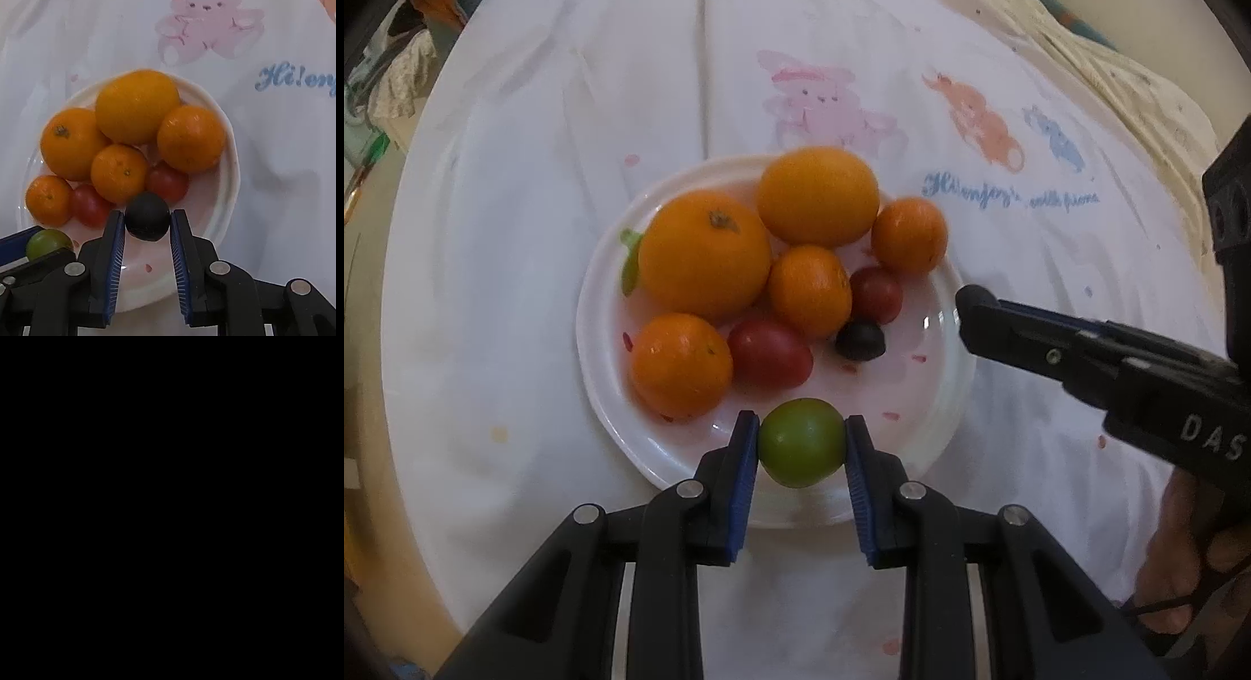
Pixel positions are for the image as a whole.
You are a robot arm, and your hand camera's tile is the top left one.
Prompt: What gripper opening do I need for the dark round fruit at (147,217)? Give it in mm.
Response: 24

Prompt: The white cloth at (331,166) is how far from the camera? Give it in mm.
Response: 141

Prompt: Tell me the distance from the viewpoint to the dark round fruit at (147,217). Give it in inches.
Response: 4.8

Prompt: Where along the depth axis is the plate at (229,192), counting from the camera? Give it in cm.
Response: 15.6

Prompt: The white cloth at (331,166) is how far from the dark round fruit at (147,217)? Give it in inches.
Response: 4.7

